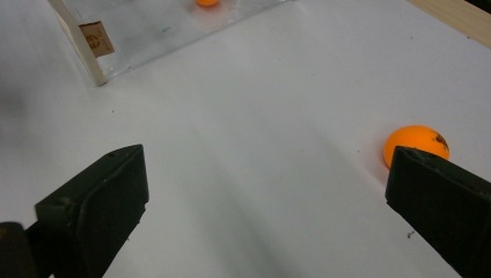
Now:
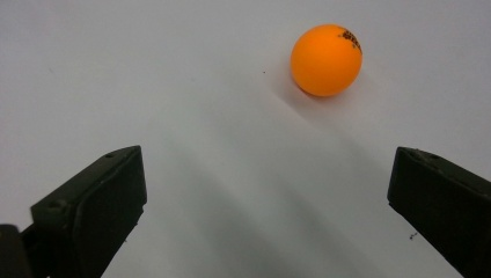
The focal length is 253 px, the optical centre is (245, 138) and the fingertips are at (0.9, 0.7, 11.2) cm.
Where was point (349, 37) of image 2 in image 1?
[440, 141]
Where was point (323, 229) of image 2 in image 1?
out of view
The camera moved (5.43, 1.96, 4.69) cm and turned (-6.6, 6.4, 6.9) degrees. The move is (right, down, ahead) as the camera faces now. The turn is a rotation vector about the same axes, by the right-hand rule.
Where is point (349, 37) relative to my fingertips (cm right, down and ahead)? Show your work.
Same point in image 1: (440, 141)
Lens distortion: small
With the camera's turn undone = (440, 141) rotated by (6.6, -6.4, -6.9) degrees = (397, 92)
Parallax in y = 92 - 37 = 55 px
Pixels from centre = 92 - 138 = -46 px
Depth = (focal length · move down - pixels from centre · move ahead) / parallax = (253 · 1.96 - (-46) · 4.69) / 55 = (495.88 - (-215.74)) / 55 = 711.62 / 55 = 12.9 cm
Right of the camera = (x - centre x) · depth / focal length = (349 - 245) · 12.9 / 253 = 5.3 cm
Down from the camera = (y - centre y) · depth / focal length = (37 - 138) · 12.9 / 253 = -5.1 cm
Offset = (right, down, depth) - fingertips = (5.3, -5.1, 12.9) - (0.9, 0.7, 11.2) = (4.4, -5.8, 1.7) cm
Between the fingers? no
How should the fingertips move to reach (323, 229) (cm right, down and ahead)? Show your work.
Same point in image 1: out of view, so can't triangulate
Depth ≈ 12.7 cm
Right of the camera = (x - centre x) · depth / focal length = (323 - 245) · 12.7 / 253 = 3.9 cm
Down from the camera = (y - centre y) · depth / focal length = (229 - 138) · 12.7 / 253 = 4.6 cm
Offset = (right, down, depth) - fingertips = (3.9, 4.6, 12.7) - (0.9, 0.7, 11.2) = (3.0, 3.9, 1.5) cm
Between the fingers? no
